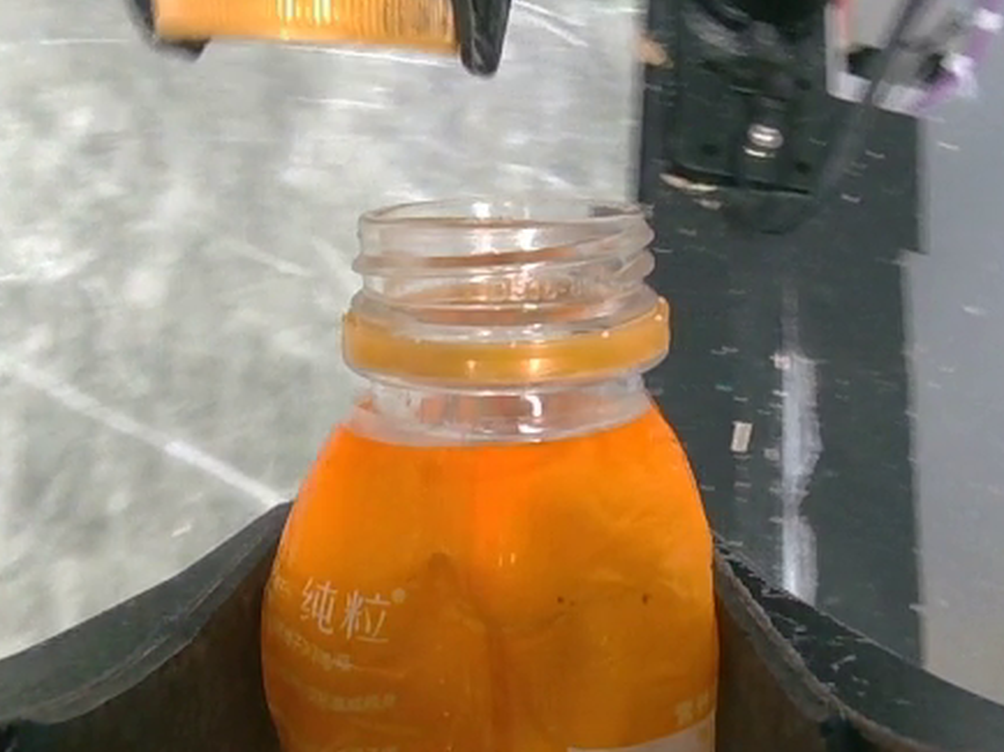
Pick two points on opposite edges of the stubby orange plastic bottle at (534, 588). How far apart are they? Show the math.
True size ≈ 5.3 cm
Edge pixels: (267, 588), (713, 588)
Apparent size = 713 - 267 = 446 px
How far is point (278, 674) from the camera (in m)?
0.082
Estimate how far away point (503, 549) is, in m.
0.096
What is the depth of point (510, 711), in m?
0.098
